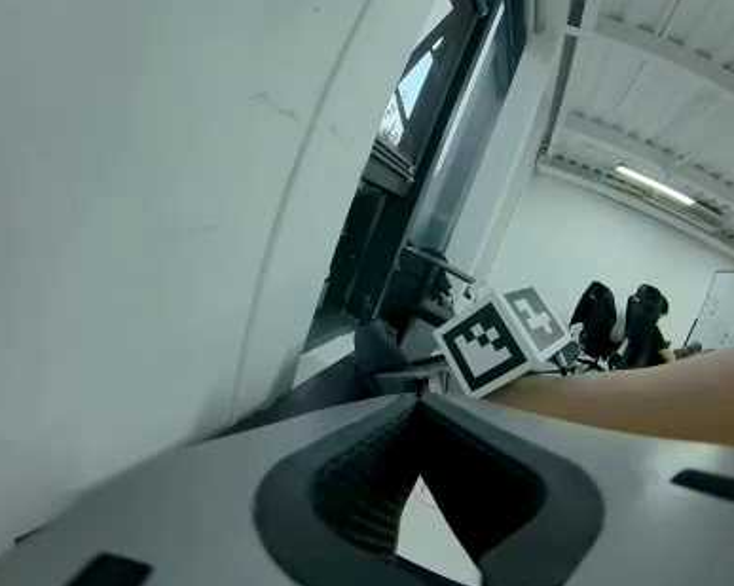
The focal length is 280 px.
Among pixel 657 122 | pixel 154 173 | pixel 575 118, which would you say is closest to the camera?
pixel 154 173

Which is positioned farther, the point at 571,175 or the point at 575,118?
the point at 571,175

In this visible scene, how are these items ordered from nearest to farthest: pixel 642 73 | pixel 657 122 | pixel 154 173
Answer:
pixel 154 173
pixel 642 73
pixel 657 122

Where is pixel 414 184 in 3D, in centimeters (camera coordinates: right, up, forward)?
(17.7, 42.0, 104.9)

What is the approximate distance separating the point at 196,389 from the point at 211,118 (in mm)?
209

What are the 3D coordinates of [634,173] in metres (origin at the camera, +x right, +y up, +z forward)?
(3.302, 1.427, 2.434)

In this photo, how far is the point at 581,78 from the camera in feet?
6.018

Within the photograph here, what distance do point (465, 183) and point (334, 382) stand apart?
1784mm

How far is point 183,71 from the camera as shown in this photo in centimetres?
11.7

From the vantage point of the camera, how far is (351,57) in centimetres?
19.7

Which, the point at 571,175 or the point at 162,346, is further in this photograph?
the point at 571,175

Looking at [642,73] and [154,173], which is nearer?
[154,173]

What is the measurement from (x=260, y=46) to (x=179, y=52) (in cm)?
5.3

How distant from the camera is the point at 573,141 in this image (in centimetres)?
293.4

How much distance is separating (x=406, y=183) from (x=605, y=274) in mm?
4198

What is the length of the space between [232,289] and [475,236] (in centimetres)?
179.1

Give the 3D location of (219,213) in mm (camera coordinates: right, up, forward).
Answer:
(-102, 51, 185)

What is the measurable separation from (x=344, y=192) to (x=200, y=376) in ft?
0.713

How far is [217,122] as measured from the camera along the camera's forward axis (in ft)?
0.492

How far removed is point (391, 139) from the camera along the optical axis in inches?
33.41

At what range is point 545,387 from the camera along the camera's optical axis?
185 mm

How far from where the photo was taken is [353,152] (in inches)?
10.50

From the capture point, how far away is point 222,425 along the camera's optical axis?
27.6cm
